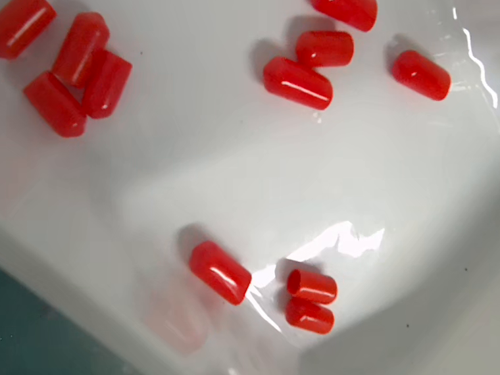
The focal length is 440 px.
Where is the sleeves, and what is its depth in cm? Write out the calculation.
Position in the image: (77, 66)
Opposite edges: (65, 84), (99, 15)
Span in the image = √((99 - 65)² + (84 - 15)²) = 77 px
Physical span ≈ 2.0 cm
Depth = focal length × physical span / span in the image = 440 × 2.0 / 77 = 11.4 cm
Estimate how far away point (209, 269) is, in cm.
14.9
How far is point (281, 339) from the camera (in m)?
0.172
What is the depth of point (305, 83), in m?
0.150
